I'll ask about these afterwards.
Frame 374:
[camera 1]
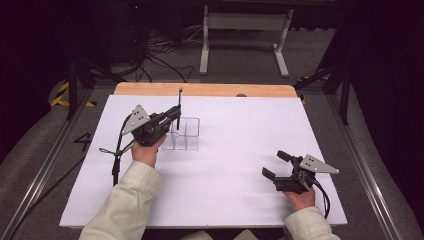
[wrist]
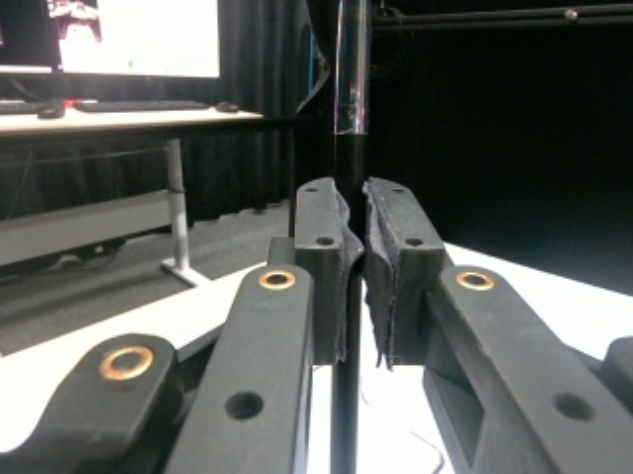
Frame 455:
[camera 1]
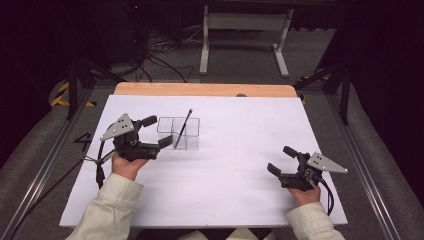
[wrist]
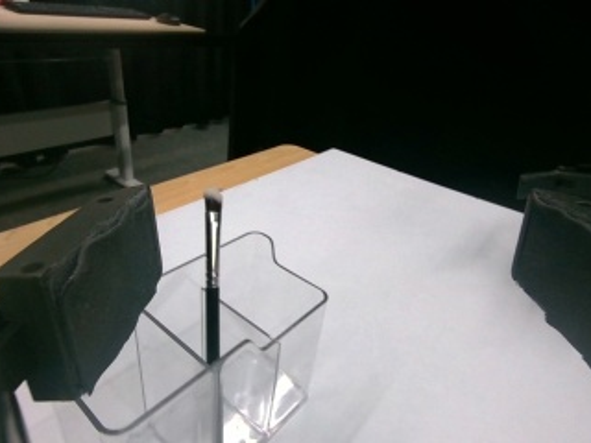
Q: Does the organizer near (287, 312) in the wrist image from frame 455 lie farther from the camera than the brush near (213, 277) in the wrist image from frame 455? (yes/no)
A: yes
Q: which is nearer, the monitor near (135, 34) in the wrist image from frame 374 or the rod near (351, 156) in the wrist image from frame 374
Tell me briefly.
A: Should be the rod.
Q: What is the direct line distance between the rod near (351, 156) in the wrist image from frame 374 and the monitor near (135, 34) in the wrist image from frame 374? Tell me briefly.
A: Around 1.669 m.
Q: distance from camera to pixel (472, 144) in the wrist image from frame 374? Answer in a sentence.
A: I'd estimate 1.006 m.
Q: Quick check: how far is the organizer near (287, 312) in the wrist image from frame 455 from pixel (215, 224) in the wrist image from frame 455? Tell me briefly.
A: roughly 0.072 m
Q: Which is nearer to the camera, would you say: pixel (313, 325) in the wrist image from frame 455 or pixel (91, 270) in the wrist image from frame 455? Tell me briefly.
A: Should be pixel (91, 270) in the wrist image from frame 455.
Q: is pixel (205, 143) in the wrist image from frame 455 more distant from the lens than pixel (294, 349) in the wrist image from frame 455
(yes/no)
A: yes
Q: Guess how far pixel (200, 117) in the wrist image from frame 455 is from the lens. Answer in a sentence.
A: The depth is 2.690 m.
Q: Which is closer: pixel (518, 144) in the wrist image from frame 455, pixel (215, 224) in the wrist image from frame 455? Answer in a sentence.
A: Pixel (215, 224) in the wrist image from frame 455 is in front.
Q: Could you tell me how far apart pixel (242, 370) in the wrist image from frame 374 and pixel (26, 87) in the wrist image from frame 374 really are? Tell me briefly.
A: Looks like 1.971 m.
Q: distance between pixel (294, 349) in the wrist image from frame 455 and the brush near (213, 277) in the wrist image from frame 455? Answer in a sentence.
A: That's roughly 0.058 m.
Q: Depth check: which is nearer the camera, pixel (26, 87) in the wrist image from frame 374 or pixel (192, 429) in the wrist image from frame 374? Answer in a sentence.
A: The closer one is pixel (192, 429) in the wrist image from frame 374.
